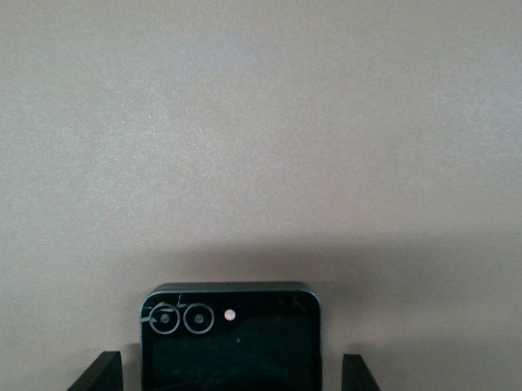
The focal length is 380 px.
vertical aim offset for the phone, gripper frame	1.1 cm up
